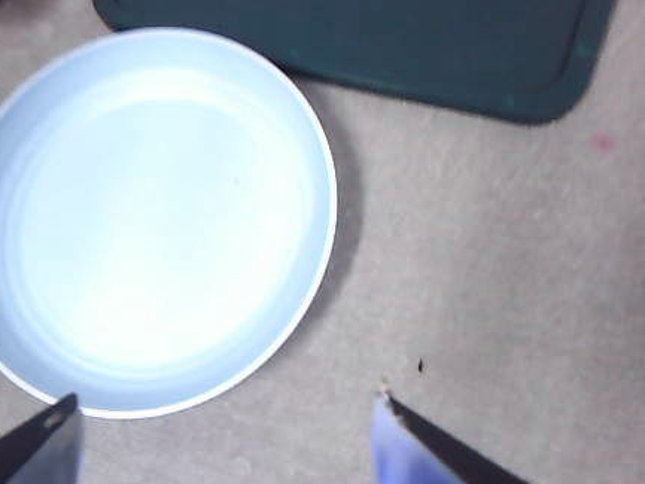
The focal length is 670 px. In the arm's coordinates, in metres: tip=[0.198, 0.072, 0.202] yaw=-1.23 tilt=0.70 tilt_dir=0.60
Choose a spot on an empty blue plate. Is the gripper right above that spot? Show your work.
Empty blue plate: at (140, 218)
Spot straight below the gripper: (313, 474)
Error right in the picture: about -0.089 m
Error up in the picture: about 0.131 m
Picture right, in the arm's axes = (cos(yaw), sin(yaw)) = (cos(-1.23), sin(-1.23)) = (0.334, -0.942)
Picture up, in the arm's axes = (-sin(yaw), cos(yaw)) = (0.942, 0.334)
Move = error right * picture right + error up * picture up = -0.089 * (0.334, -0.942) + 0.131 * (0.942, 0.334) = (0.094, 0.128) m
Target = tip + move = (0.198, 0.072) + (0.094, 0.128) = (0.292, 0.200) m
Length of the move = sqrt(0.094^2 + 0.128^2) = 0.159 m
Lined up (within 0.02 m)? 0.159 >= 0.02, so no
